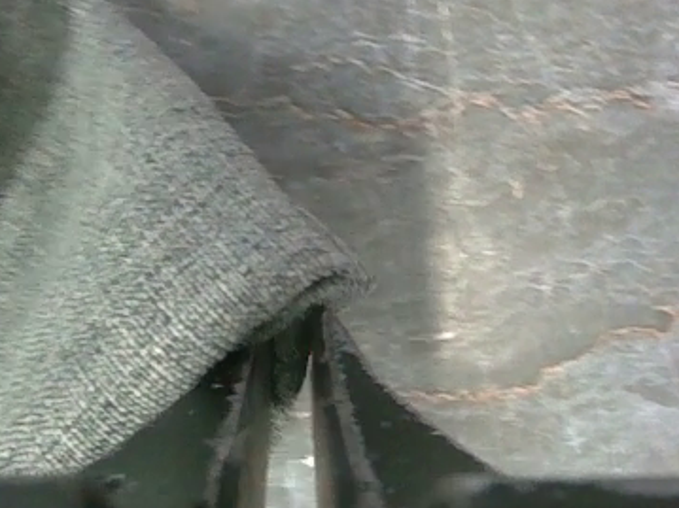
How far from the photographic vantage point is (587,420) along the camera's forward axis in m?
0.182

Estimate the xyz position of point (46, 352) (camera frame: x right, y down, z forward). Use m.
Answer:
(-0.058, 0.019, 0.160)

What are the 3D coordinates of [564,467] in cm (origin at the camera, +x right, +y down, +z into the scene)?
(5.0, 4.7, 18.4)

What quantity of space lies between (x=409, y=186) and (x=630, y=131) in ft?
0.153

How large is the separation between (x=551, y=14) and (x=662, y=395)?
85mm

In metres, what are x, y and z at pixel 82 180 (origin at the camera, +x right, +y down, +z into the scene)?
(-0.050, -0.014, 0.157)

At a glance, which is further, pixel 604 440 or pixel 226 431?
pixel 604 440

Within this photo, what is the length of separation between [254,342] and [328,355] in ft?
0.054

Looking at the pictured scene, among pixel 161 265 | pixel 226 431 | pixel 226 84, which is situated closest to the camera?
pixel 226 431

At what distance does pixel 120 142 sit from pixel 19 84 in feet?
0.100

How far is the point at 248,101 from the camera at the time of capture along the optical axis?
0.171 m

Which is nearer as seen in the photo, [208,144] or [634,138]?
[208,144]

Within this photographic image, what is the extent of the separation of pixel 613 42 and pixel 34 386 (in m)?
0.136

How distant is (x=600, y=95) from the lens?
17.0 cm

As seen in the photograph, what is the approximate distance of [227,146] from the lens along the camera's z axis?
147 mm

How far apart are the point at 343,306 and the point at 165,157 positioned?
0.051m

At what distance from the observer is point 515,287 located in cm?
17.7

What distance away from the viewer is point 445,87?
0.170m

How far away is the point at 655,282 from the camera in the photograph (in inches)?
6.95

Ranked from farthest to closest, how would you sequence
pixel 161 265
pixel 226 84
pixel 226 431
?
pixel 226 84 → pixel 161 265 → pixel 226 431

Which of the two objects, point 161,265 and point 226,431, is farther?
point 161,265

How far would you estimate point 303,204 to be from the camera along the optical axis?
0.175 metres

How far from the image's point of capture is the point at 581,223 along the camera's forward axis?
0.175m
